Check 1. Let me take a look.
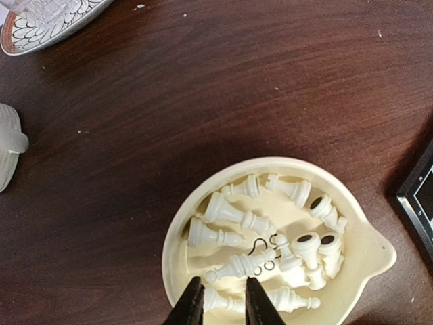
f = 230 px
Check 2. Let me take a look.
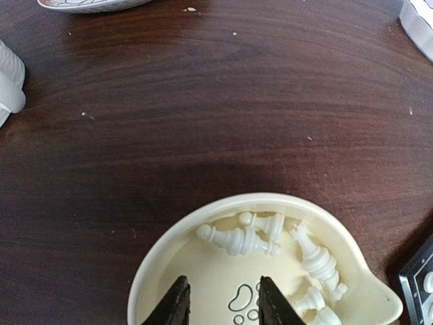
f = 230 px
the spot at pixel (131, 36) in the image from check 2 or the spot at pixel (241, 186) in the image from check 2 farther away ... The spot at pixel (131, 36) in the image from check 2.
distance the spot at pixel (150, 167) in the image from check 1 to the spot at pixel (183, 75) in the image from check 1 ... 7.8 centimeters.
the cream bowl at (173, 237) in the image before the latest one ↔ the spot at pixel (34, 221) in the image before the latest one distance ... 15.9 centimeters.
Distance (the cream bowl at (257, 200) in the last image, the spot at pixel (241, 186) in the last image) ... 4.0 centimeters.
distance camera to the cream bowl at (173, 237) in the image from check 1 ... 12.3 centimeters.
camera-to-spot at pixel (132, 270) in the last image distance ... 12.4 centimeters.
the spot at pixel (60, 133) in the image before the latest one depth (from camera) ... 17.3 centimeters.
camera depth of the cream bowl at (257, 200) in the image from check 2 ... 10.5 centimeters.
